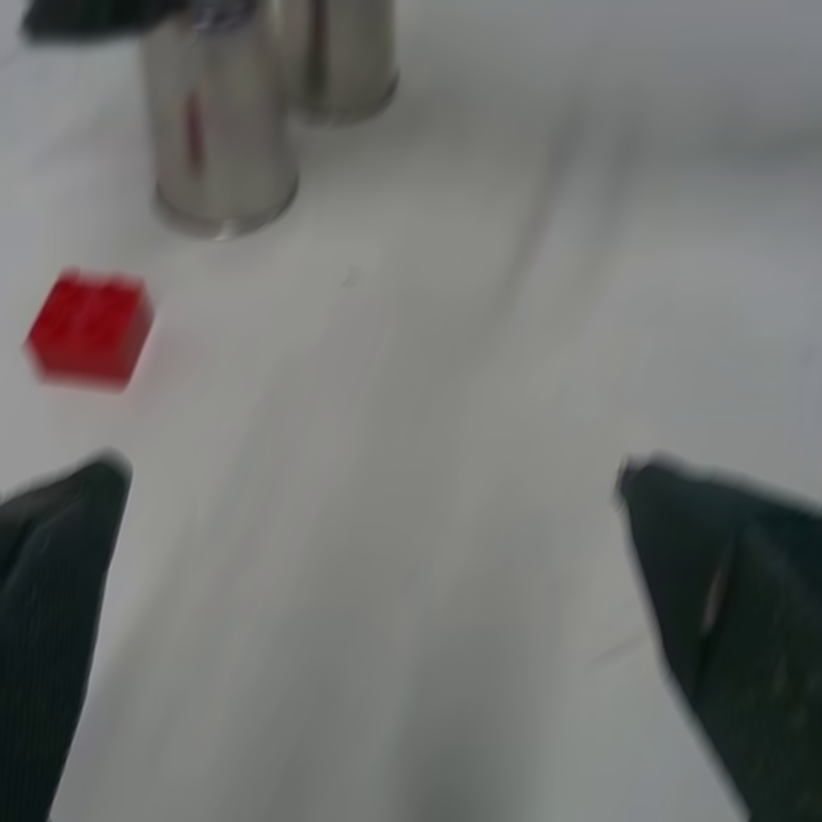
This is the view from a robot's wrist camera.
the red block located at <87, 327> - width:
0.037 m
